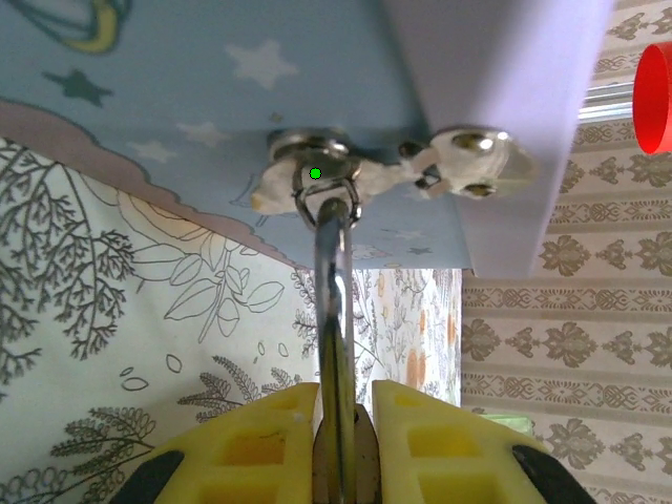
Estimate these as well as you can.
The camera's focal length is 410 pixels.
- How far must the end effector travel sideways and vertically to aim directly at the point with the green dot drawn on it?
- 0.2 inches to the left and 2.2 inches up
